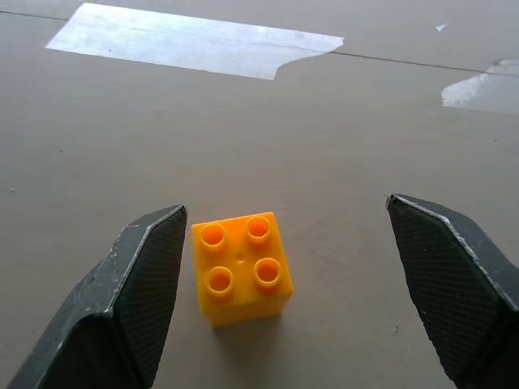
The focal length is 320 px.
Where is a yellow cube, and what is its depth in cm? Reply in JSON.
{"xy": [241, 267], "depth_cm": 11.4}
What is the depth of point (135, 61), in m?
0.235
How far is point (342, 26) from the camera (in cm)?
26.9
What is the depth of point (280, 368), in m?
0.125
